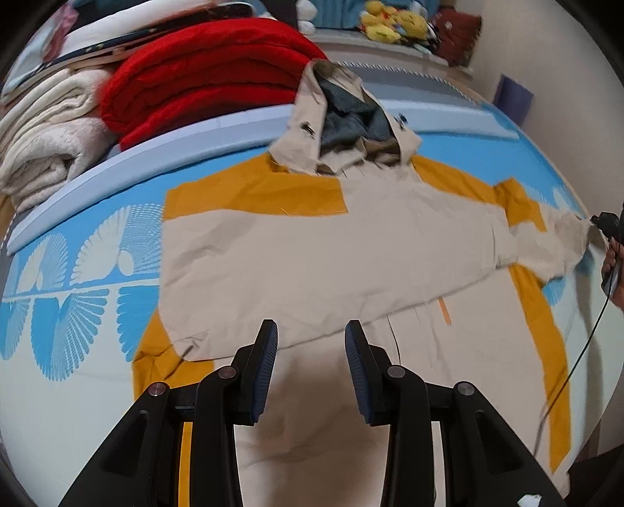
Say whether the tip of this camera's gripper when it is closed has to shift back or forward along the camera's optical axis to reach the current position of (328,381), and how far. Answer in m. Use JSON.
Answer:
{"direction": "forward", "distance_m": 0.083}

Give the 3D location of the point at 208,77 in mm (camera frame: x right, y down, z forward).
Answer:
(-223, -404, 365)

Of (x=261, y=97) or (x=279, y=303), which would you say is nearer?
(x=279, y=303)

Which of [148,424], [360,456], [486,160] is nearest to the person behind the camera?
[148,424]

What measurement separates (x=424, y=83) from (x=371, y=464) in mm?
1244

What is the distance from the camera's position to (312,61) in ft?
1.185

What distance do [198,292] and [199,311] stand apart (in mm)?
22

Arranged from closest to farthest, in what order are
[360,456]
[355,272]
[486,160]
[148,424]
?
[148,424] → [360,456] → [355,272] → [486,160]

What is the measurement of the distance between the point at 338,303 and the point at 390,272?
0.249 feet

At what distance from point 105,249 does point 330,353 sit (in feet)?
1.262

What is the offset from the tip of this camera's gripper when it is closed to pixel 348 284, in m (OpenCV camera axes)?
(0.042, -0.013, 0.138)

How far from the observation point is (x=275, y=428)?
188 millimetres

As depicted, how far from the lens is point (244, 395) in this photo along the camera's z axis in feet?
0.214

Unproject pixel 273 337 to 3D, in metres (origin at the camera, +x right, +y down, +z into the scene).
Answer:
(-0.017, 0.033, 0.104)

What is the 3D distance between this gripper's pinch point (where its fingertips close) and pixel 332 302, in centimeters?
12.9

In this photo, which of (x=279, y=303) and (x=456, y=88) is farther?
(x=456, y=88)

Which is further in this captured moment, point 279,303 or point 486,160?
point 486,160

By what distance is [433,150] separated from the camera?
44.7 cm

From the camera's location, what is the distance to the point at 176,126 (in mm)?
432

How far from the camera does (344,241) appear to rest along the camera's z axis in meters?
0.295

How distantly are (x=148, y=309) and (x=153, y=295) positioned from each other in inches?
0.75

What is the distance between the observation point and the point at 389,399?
2.49 inches

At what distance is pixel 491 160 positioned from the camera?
0.470 metres

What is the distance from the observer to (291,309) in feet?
0.822

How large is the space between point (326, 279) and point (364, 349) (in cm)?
18.4

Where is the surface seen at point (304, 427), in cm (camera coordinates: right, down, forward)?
(-0.7, 15.3, 19.0)

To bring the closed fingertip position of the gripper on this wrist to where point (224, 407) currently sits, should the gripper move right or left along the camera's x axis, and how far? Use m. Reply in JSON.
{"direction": "left", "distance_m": 0.025}
